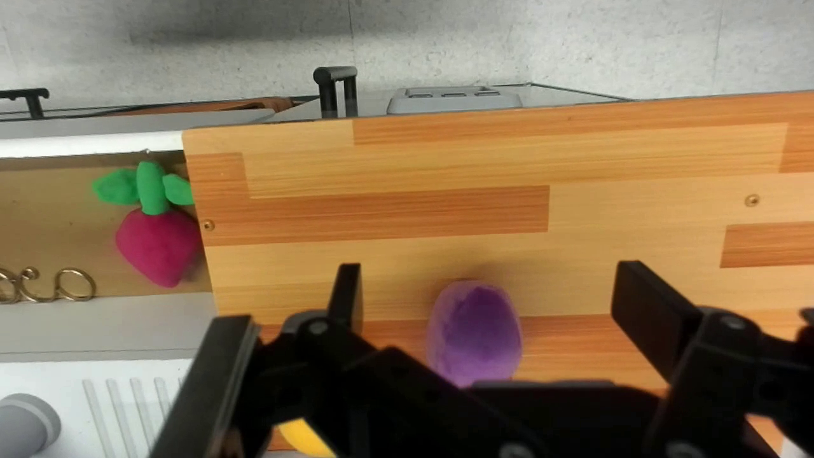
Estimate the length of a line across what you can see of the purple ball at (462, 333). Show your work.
Physical span: about 5.9 cm
Opposite edges: (426, 333), (521, 333)
Apparent span = 521 - 426 = 95 px
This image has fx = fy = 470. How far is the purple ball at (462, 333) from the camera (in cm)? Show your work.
Distance = focal length * physical span / apparent span = 470 * 5.9 / 95 = 29.2 cm
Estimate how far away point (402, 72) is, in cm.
82.2
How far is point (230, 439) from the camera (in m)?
0.082
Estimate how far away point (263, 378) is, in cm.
10.8
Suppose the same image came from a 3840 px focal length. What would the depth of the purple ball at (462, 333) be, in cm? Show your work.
Distance = focal length * physical span / apparent span = 3840 * 5.9 / 95 = 238.5 cm
